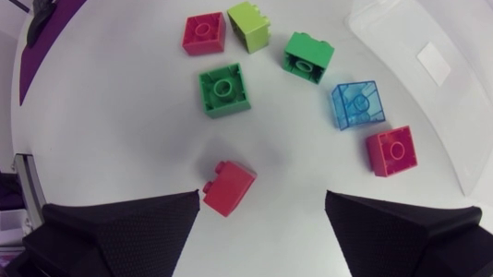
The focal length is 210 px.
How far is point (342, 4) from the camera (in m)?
0.169
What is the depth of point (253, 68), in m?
0.165
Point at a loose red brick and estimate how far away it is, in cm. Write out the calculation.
Position in the image: (227, 186)
Edge pixels: (213, 178), (243, 197)
Size in pixels = sqrt((243 - 213)**2 + (197 - 178)**2) = 36 px
Real size ~ 2.2 cm
Distance from the camera = focal length * real size / size in pixels = 210 * 2.2 / 36 = 12.8 cm
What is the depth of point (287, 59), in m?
0.146
